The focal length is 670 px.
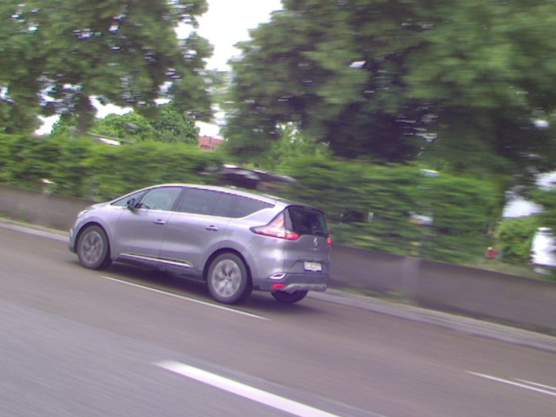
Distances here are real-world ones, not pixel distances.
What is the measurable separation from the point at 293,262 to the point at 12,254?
5.53 m

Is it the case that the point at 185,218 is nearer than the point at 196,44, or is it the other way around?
the point at 185,218

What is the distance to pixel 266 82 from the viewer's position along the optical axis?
52.0ft

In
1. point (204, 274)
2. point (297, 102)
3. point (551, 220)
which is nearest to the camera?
point (204, 274)

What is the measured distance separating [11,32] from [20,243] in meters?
8.07

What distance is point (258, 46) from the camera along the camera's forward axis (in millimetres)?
15766

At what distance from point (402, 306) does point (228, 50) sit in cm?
731

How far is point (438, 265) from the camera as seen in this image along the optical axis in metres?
12.1

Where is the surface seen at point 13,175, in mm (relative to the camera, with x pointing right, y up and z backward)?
(-7469, 902, -19390)

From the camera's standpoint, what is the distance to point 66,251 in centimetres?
1411

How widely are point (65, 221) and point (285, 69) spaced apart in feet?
21.6

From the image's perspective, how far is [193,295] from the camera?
10406 millimetres

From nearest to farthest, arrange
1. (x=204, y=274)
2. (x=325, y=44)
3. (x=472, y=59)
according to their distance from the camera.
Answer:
(x=204, y=274), (x=472, y=59), (x=325, y=44)

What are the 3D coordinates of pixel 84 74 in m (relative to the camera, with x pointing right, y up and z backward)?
(-5.77, 3.88, -20.25)

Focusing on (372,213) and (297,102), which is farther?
(297,102)

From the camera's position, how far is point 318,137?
15634 millimetres

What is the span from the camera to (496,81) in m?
13.1

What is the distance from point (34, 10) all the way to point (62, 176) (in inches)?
195

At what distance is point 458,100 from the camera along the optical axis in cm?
1346

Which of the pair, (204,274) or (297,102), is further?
(297,102)

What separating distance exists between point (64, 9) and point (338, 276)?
46.6ft

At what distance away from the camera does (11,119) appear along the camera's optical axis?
28768mm

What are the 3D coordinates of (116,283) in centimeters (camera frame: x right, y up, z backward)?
(-243, -109, -1031)
